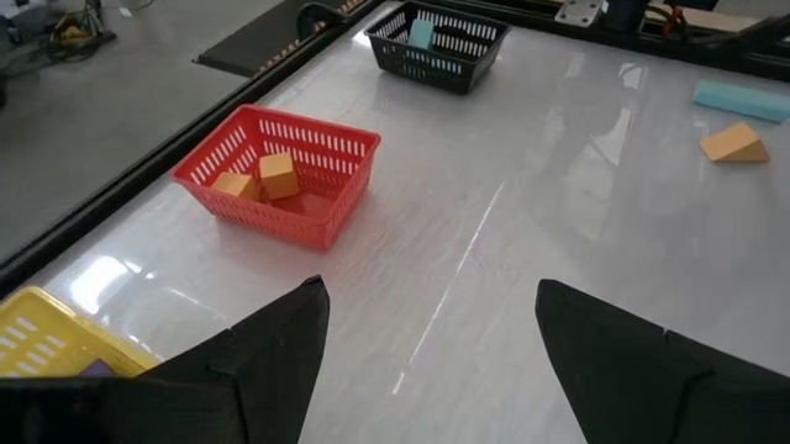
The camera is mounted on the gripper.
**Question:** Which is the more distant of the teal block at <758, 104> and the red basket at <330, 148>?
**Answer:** The farther one is the teal block.

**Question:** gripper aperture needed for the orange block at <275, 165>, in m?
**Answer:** 0.031m, roughly.

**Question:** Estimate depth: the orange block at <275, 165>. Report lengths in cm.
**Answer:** Depth: 37.3cm.

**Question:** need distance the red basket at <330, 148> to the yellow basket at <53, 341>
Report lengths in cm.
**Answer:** Close to 25.5cm.

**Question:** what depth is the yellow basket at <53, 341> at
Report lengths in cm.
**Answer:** Maybe 27.6cm.

